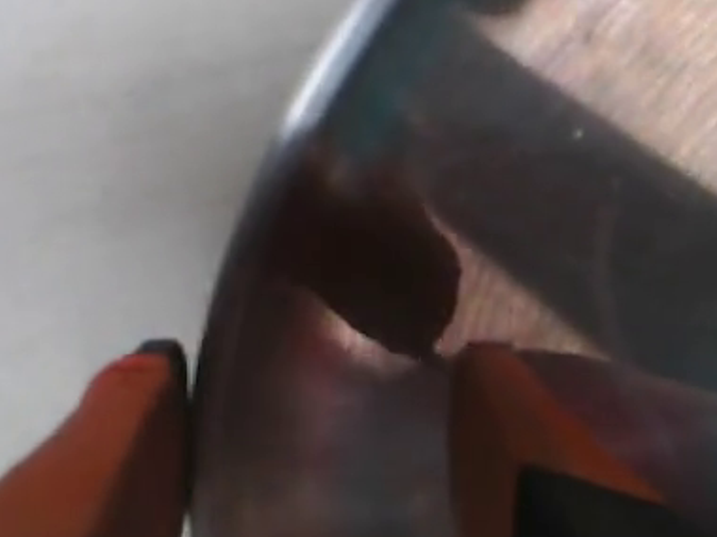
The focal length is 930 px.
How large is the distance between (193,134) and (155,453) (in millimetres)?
48

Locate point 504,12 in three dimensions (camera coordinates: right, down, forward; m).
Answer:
(0.019, -0.033, 0.119)

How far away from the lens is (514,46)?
0.398ft

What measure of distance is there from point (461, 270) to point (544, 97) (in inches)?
1.08

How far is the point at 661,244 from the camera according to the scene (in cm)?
13.7

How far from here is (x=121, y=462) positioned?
87mm

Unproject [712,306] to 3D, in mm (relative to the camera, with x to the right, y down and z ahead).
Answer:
(52, 5, 143)

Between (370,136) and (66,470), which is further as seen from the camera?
(370,136)

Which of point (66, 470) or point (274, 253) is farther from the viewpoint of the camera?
point (274, 253)

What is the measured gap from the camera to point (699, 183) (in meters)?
0.134

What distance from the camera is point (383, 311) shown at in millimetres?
136

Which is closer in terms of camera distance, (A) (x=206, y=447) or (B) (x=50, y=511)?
(B) (x=50, y=511)

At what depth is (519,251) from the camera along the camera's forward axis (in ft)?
0.443

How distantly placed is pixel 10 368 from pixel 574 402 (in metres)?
0.086

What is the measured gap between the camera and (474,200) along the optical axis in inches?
5.14

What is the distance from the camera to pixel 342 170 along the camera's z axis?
12.7 centimetres

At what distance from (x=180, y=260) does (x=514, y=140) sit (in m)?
0.051

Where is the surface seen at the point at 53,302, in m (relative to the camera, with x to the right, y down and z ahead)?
(-0.045, 0.005, 0.137)

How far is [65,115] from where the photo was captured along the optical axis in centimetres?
12.4

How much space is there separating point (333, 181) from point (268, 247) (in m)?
0.013
